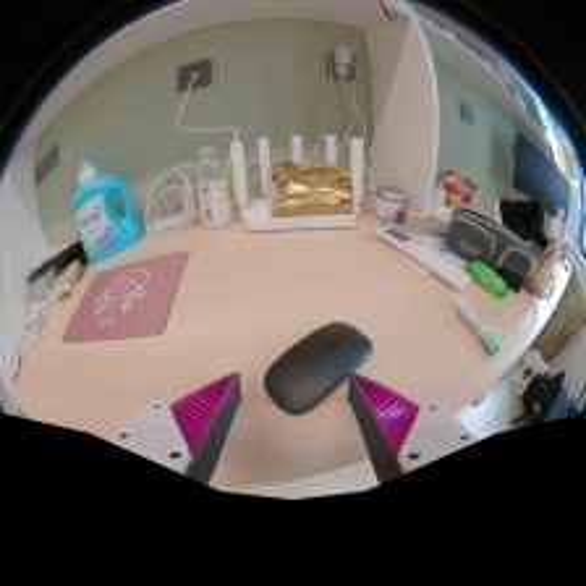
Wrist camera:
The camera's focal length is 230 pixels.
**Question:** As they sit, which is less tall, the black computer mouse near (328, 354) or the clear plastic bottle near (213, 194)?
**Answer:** the black computer mouse

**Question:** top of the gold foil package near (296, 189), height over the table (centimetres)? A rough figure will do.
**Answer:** 12 centimeters

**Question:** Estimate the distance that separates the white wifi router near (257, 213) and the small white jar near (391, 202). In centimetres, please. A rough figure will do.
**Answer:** 28 centimeters

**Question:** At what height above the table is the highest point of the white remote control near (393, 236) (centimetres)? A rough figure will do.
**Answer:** 2 centimeters

